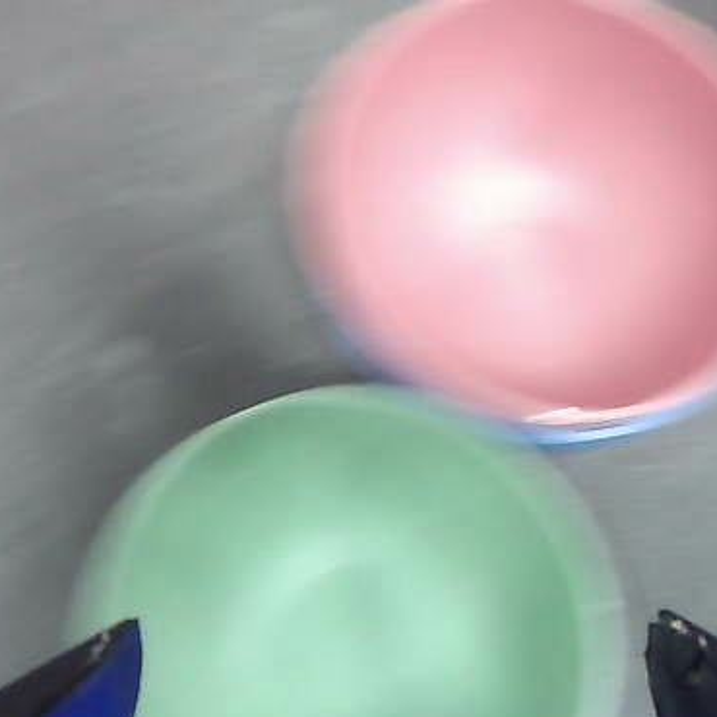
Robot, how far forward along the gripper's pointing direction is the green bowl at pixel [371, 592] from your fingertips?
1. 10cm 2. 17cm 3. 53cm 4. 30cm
2
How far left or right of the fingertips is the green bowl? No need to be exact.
left 1cm
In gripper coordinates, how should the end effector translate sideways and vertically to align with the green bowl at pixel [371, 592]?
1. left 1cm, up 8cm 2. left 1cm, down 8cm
2
